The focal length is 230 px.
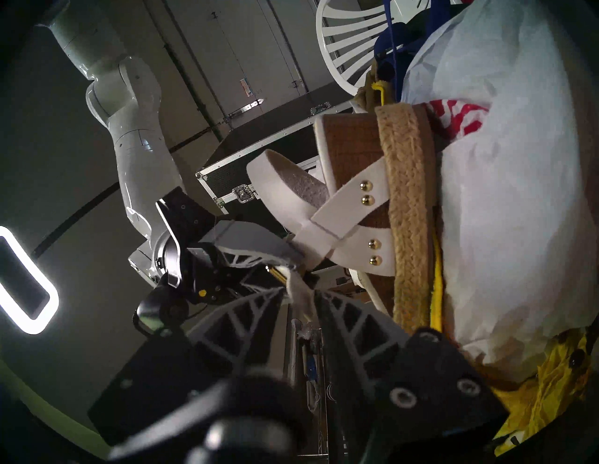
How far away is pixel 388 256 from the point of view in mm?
127

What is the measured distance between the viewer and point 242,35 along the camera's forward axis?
2.313m

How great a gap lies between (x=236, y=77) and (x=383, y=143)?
10.471 ft

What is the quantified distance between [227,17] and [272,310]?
3323mm

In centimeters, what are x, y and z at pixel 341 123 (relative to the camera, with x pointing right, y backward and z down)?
(2.4, -12.1, -5.8)

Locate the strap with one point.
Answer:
(300, 291)

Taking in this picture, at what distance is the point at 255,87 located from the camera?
2689 millimetres

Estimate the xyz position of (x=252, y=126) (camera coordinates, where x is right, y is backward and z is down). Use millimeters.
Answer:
(-311, -1525, -714)

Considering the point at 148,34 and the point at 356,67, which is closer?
the point at 356,67

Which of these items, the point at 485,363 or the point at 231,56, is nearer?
the point at 485,363

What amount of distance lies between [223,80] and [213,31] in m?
0.581

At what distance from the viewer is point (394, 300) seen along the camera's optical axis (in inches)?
5.31

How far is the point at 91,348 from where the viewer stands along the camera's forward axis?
4.019ft

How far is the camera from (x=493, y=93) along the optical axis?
0.230 feet

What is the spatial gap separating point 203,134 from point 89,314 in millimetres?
2463

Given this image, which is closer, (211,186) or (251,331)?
(251,331)

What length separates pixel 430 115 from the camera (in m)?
0.119

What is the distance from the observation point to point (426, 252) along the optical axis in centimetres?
12.0
